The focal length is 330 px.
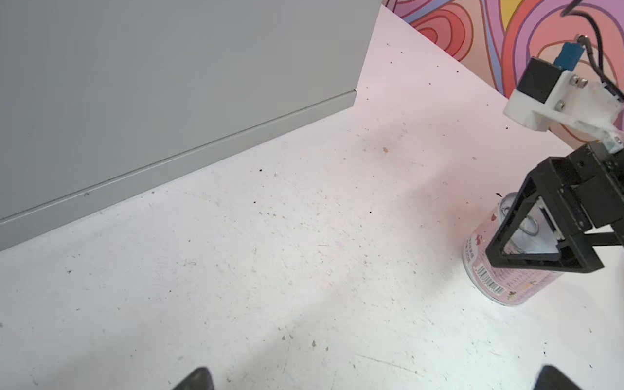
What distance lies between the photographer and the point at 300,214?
28.9 cm

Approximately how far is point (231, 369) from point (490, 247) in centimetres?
19.6

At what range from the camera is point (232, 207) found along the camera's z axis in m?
0.282

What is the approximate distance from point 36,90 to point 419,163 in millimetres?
311

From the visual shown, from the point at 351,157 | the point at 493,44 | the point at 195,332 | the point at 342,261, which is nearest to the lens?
the point at 195,332

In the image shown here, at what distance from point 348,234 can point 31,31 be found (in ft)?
0.708

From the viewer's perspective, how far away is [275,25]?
0.838 ft

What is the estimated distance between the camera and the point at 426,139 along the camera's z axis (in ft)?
1.296

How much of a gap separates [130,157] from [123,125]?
0.026 metres

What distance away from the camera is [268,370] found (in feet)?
0.691

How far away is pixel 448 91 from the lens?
1.585 feet

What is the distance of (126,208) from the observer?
0.266 metres

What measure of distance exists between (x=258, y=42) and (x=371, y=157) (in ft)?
0.518

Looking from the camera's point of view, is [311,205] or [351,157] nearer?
[311,205]

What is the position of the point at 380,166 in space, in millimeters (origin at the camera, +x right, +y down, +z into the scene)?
(77, -29, 347)

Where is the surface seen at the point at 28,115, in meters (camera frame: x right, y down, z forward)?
(-0.139, -0.037, 0.197)

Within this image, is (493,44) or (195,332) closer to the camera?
(195,332)

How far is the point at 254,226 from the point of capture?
0.274 meters

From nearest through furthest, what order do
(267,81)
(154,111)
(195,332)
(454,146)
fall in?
(195,332) → (154,111) → (267,81) → (454,146)

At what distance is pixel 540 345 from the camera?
245 mm

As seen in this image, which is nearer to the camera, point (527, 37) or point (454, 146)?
point (454, 146)

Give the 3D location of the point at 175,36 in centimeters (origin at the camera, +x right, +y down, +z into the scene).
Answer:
(-7.8, -8.8, 21.5)

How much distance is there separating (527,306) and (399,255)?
0.129 metres
